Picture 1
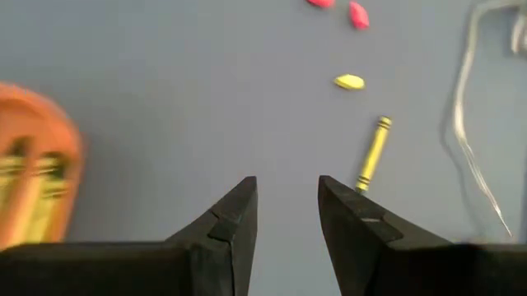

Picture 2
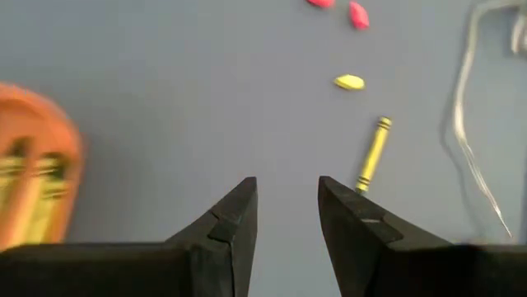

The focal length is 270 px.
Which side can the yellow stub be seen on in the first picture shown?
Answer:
right
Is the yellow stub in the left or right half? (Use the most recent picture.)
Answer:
right
